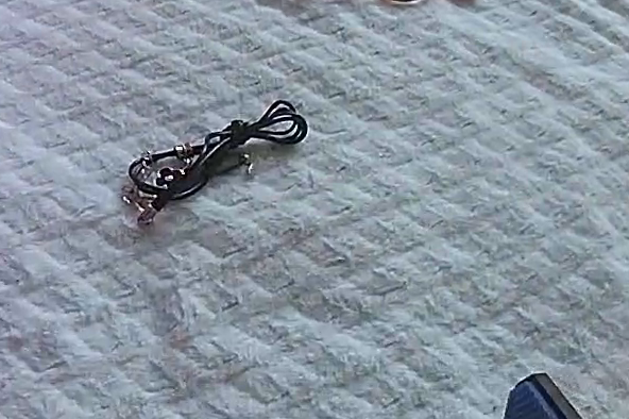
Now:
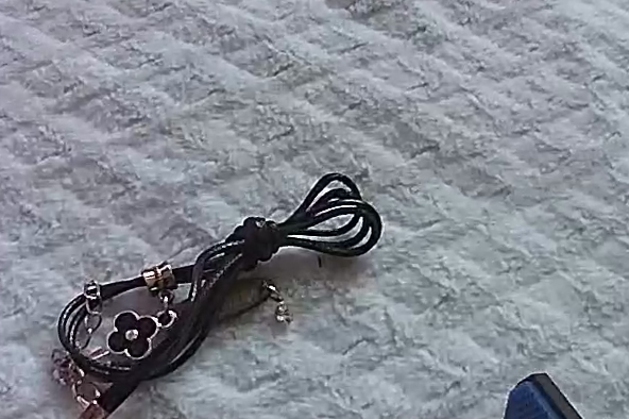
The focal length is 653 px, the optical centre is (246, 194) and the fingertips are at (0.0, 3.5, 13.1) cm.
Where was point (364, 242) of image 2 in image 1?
[298, 137]
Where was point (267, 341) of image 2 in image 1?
[242, 183]
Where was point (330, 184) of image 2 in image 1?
[279, 105]
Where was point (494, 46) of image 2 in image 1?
[387, 40]
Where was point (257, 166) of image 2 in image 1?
[239, 99]
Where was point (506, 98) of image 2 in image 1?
[391, 69]
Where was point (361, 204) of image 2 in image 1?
[297, 116]
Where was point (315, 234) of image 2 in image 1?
[270, 132]
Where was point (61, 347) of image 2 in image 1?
[130, 182]
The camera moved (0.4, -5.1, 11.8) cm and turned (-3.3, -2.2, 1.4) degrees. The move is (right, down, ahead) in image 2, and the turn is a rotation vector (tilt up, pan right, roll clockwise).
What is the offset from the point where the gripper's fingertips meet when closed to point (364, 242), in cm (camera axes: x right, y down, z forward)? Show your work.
In image 1: (298, 137)
Lens distortion: small
With the camera's turn undone = (298, 137) rotated by (3.3, 2.2, -1.4) degrees = (322, 97)
Shift in y = 97 - 242 = -145 px
Pixels from centre = 97 - 194 = -97 px
Depth = (focal length * move down - pixels from centre * move ahead) / shift = (653 * (-5.1) - (-97) * 11.8) / (-145) = (-3330.3 - (-1144.6)) / (-145) = -2185.7 / (-145) = 15.1 cm
Right of the camera = (x - centre x) * depth / focal length = (364 - 246) * 15.1 / 653 = 2.7 cm
Down from the camera = (y - centre y) * depth / focal length = (242 - 194) * 15.1 / 653 = 1.1 cm
Offset = (right, down, depth) - fingertips = (2.7, 1.1, 15.1) - (0.0, 3.5, 13.1) = (2.7, -2.4, 2.0) cm
Between the fingers? no
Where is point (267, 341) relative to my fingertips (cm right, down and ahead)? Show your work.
In image 1: (242, 183)
Lens distortion: small
With the camera's turn undone = (242, 183) rotated by (3.3, 2.2, -1.4) degrees = (266, 145)
Shift in y = 145 - 341 = -196 px
Pixels from centre = 145 - 194 = -49 px
Depth = (focal length * move down - pixels from centre * move ahead) / shift = (653 * (-5.1) - (-49) * 11.8) / (-196) = (-3330.3 - (-578.2)) / (-196) = -2752.1 / (-196) = 14.0 cm
Right of the camera = (x - centre x) * depth / focal length = (267 - 246) * 14.0 / 653 = 0.5 cm
Down from the camera = (y - centre y) * depth / focal length = (341 - 194) * 14.0 / 653 = 3.2 cm
Offset = (right, down, depth) - fingertips = (0.5, 3.2, 14.0) - (0.0, 3.5, 13.1) = (0.5, -0.3, 0.9) cm
Between the fingers? maybe
